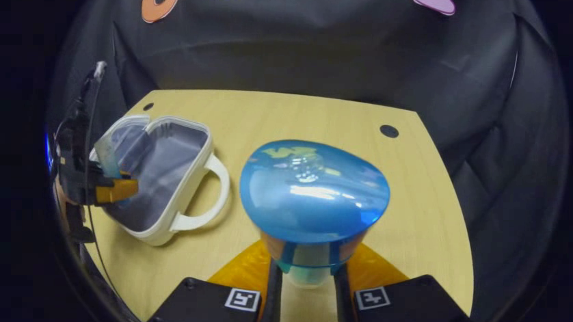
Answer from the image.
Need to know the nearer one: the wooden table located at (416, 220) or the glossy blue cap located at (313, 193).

The glossy blue cap

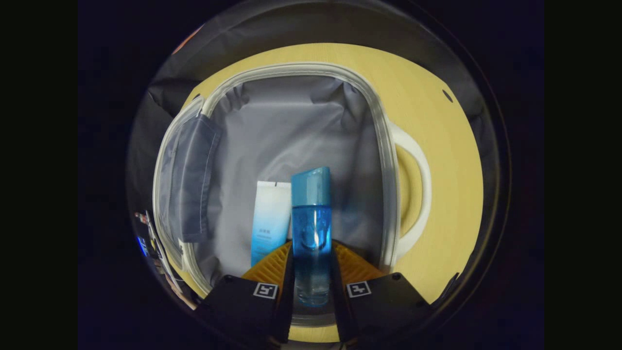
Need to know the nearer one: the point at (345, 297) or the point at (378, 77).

The point at (345, 297)

